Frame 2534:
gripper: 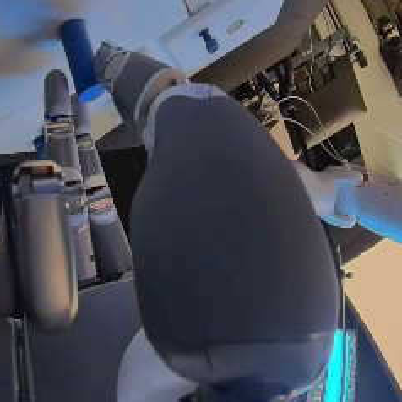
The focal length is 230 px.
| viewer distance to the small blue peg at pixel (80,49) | 9.6 centimetres |
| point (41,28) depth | 9.2 centimetres |
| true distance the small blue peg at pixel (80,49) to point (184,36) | 12.8 centimetres |
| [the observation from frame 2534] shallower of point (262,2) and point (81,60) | point (81,60) |
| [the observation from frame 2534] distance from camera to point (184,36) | 19.5 centimetres |
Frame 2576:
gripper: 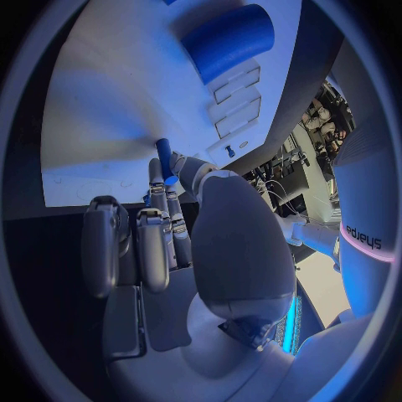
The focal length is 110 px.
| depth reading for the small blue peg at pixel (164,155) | 12.2 centimetres |
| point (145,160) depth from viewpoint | 15.7 centimetres |
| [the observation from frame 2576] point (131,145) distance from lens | 11.9 centimetres |
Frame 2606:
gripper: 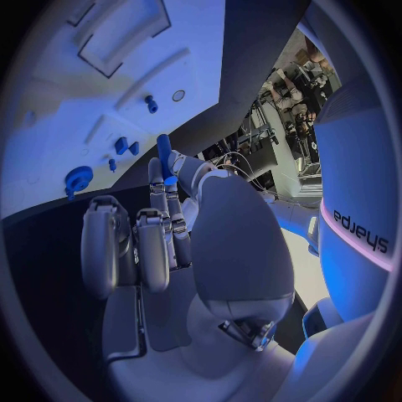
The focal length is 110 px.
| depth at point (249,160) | 136.5 centimetres |
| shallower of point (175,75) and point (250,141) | point (175,75) |
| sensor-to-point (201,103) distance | 20.9 centimetres |
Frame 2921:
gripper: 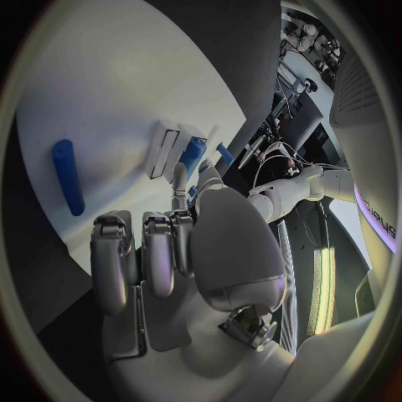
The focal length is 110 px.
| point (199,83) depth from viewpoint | 9.2 centimetres |
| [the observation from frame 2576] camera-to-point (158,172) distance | 12.2 centimetres |
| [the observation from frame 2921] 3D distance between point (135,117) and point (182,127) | 5.4 centimetres |
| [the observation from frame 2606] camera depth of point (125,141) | 16.4 centimetres |
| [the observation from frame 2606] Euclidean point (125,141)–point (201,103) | 16.5 centimetres |
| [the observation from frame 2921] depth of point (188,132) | 11.6 centimetres |
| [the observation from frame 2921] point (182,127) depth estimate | 11.4 centimetres |
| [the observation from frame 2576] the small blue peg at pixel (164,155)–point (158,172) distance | 1.7 centimetres |
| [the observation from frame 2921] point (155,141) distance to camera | 10.2 centimetres |
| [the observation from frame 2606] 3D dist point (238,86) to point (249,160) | 131.2 centimetres |
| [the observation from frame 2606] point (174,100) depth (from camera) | 15.9 centimetres |
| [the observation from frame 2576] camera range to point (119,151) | 11.4 centimetres |
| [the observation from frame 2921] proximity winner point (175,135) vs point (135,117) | point (135,117) |
